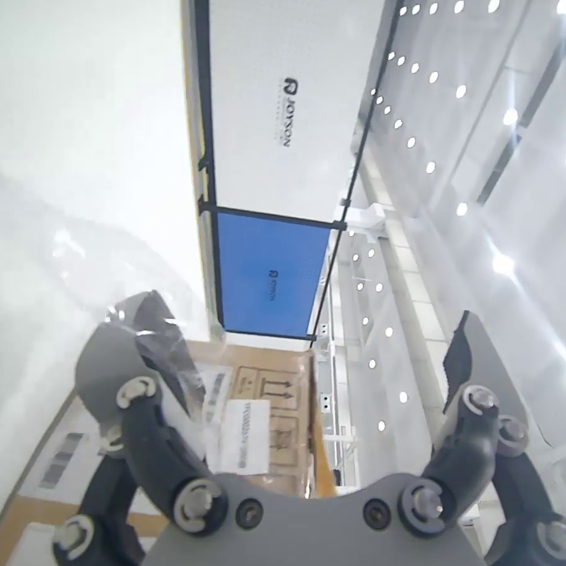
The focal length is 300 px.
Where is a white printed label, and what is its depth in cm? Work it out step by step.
Location: (247, 420)
Edges: (221, 437), (269, 437)
Span in the image = 269 - 221 = 48 px
Real span ≈ 3.4 cm
Distance = focal length * real span / span in the image = 300 * 3.4 / 48 = 21.2 cm
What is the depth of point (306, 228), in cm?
246.3
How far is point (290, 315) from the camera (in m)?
3.125
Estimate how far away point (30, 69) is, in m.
0.134
